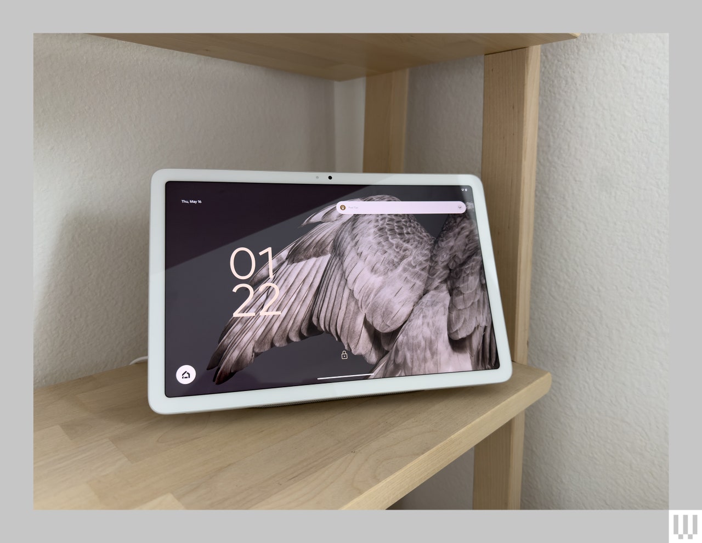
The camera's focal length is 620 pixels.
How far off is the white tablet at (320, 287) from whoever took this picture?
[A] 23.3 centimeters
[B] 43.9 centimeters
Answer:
B
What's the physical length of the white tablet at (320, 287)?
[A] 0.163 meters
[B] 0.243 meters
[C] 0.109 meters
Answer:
B
